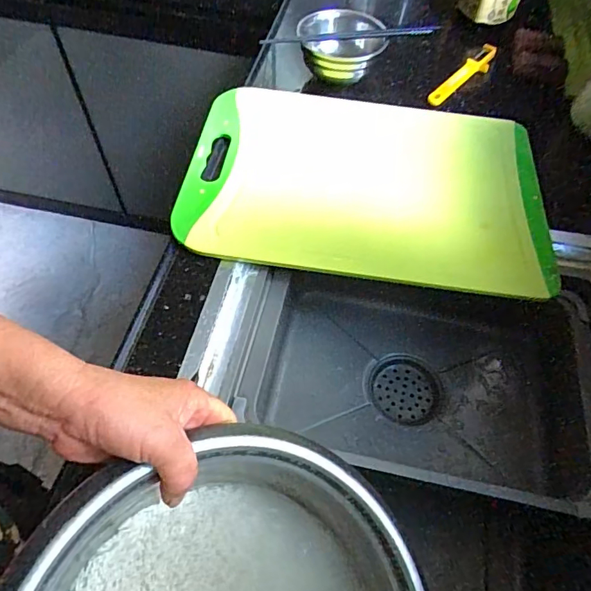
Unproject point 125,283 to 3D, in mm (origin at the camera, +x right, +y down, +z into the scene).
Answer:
(-555, -39, 1516)

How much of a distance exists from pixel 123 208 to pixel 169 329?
4.213 ft

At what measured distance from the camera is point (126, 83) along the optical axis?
121.9 cm

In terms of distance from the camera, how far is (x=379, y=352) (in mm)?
580

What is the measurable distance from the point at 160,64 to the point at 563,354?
3.539 ft

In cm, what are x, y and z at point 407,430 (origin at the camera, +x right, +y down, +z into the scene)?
(12.7, 15.3, 52.5)

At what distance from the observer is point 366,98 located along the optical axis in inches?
26.51

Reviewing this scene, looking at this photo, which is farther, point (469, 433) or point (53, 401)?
point (469, 433)

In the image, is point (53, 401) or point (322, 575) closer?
point (53, 401)

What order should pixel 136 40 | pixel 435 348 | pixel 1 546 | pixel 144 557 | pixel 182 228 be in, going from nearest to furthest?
1. pixel 1 546
2. pixel 144 557
3. pixel 182 228
4. pixel 435 348
5. pixel 136 40

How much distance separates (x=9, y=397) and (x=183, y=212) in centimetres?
30.2

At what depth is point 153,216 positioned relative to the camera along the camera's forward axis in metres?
1.62

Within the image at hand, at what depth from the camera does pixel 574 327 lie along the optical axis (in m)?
0.53

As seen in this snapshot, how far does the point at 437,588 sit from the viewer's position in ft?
1.38

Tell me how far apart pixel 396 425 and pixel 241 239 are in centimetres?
27.4

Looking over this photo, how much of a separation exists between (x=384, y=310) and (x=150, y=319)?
0.30 meters

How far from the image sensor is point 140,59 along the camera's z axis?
3.680ft

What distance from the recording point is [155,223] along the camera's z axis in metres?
1.64

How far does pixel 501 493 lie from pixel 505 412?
0.455 ft

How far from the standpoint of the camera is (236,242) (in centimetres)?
51.6

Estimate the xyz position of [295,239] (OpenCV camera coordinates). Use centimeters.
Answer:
(0.0, -6.2, 51.3)

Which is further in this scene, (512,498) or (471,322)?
(471,322)

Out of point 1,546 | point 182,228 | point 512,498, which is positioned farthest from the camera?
point 182,228
